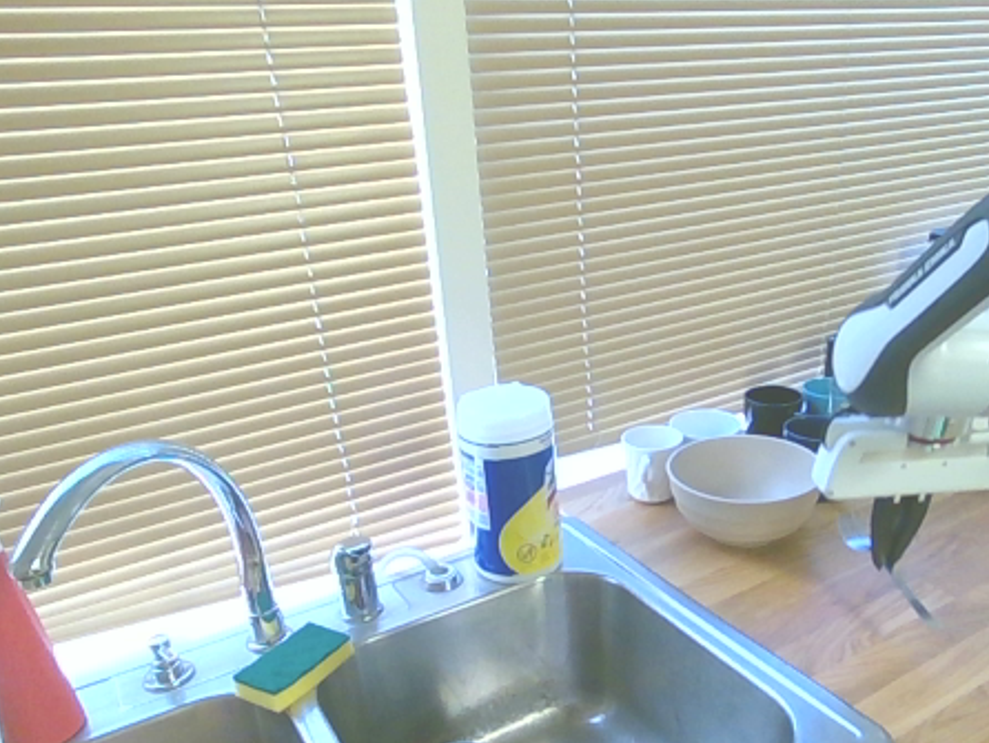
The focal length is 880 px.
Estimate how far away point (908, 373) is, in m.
0.666
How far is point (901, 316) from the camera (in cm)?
64.0
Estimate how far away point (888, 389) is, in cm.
67.6
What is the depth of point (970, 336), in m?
0.674
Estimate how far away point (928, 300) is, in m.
0.610
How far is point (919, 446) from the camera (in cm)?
82.6
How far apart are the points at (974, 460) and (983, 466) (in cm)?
1.4
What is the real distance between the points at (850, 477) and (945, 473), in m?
0.100
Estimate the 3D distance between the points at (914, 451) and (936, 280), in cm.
28.2
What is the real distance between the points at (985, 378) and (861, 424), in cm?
16.4
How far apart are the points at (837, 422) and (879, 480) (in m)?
0.077
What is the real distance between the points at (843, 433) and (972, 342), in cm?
17.2
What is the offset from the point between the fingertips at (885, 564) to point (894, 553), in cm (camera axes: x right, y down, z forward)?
0.2, -1.4, -2.0
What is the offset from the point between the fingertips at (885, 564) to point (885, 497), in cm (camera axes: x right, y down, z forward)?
-2.1, -7.4, -5.7
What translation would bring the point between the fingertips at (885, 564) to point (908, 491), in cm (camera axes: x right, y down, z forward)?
-0.3, -8.1, -6.6
